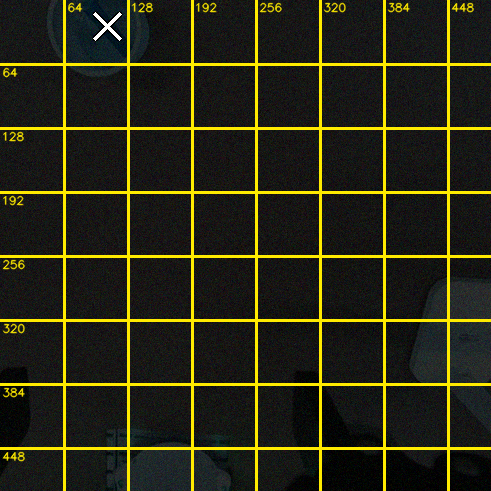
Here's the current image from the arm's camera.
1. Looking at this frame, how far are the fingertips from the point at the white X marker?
39.4 centimeters
